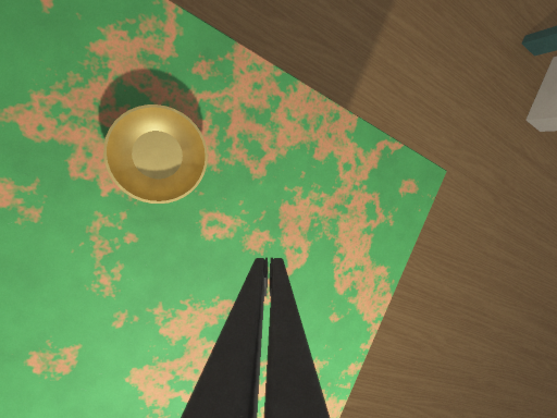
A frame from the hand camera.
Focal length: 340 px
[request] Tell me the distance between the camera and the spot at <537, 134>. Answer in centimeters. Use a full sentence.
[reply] In camera coordinates, the spot at <537, 134> has a depth of 177.1cm.
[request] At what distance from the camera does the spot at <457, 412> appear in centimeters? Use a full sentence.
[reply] In camera coordinates, the spot at <457, 412> has a depth of 189.5cm.
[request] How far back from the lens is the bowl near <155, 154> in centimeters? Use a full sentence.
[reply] In this image, the depth of the bowl near <155, 154> is roughly 41.8cm.
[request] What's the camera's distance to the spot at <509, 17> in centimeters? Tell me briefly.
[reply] The spot at <509, 17> sits 158.3cm from the camera.
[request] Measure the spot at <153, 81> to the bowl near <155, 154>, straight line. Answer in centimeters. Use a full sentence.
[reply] The actual distance between the spot at <153, 81> and the bowl near <155, 154> is close to 8.7cm.
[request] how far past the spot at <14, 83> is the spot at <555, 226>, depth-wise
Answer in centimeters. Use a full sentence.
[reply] Behind the spot at <14, 83>, at a greater camera distance, sits the spot at <555, 226>, by 157.7cm.
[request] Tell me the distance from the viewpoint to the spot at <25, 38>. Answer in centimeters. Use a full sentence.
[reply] Relative to the camera, the spot at <25, 38> sits at a depth of 35.9cm.
